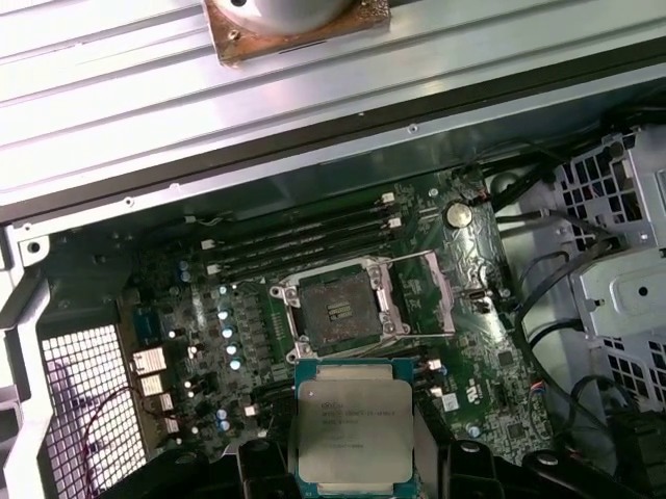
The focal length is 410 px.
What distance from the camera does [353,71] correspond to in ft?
1.200

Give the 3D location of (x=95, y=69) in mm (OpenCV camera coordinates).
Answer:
(-213, -167, 369)

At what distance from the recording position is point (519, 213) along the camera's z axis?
356 millimetres

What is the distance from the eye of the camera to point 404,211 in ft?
1.117

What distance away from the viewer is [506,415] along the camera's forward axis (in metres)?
0.332

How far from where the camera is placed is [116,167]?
36.6 cm

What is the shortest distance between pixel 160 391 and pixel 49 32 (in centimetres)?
33.6

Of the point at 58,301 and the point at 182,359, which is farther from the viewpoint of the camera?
the point at 182,359

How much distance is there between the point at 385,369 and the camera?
6.26 inches

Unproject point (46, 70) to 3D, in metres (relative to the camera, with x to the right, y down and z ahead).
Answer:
(-0.258, -0.167, 0.370)

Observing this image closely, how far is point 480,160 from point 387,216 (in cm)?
9.5

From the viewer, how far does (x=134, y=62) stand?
369mm

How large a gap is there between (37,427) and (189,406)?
5.61 inches

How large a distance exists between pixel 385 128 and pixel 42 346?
8.03 inches

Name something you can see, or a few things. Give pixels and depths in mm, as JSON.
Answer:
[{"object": "green motherboard", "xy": [199, 313], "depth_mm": 339}, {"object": "empty socket", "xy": [338, 310], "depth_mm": 335}, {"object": "cpu", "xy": [354, 424], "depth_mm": 152}]

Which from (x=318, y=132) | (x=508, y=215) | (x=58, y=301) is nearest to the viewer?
(x=318, y=132)

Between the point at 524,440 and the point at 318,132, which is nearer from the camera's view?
the point at 318,132

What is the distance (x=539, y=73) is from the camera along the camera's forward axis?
0.191 meters
